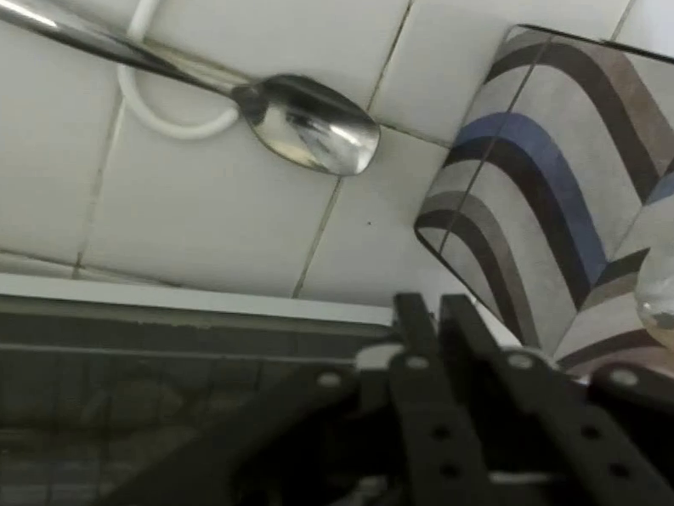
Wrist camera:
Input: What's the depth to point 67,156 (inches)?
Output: 11.0 in
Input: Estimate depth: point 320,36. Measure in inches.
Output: 11.2 in
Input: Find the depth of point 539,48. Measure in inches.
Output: 11.1 in
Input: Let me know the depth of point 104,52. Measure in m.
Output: 0.258 m
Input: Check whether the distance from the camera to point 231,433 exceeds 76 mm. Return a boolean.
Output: true
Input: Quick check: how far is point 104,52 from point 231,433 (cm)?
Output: 20.7 cm
